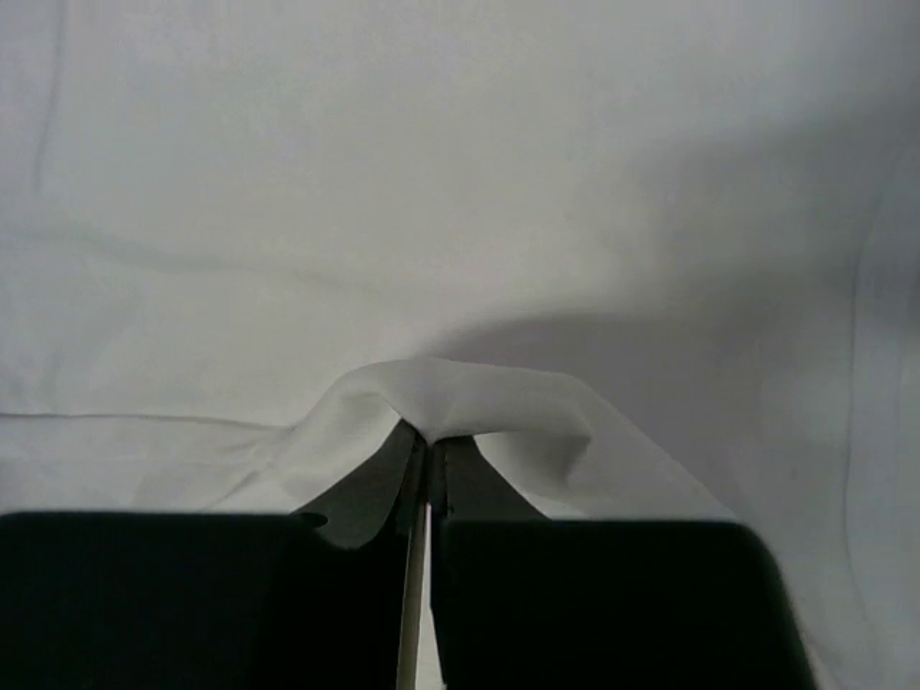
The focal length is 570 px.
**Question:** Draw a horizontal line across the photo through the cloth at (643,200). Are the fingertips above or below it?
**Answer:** below

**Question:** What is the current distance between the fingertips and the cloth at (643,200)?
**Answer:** about 9.5 centimetres

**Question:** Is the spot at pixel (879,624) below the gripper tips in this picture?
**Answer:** yes

